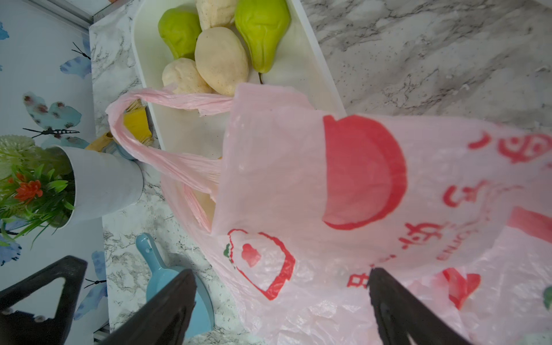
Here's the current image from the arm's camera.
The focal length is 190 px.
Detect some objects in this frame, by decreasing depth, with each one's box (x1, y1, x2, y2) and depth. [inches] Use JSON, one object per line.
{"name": "yellow plastic object", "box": [85, 132, 114, 152], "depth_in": 16.3}
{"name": "blue plastic dustpan", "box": [136, 233, 214, 339], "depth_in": 13.9}
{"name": "white flower pot", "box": [53, 145, 144, 229], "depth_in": 13.0}
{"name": "beige potato", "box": [162, 58, 213, 94], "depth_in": 11.0}
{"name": "beige potato", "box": [195, 27, 249, 96], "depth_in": 10.0}

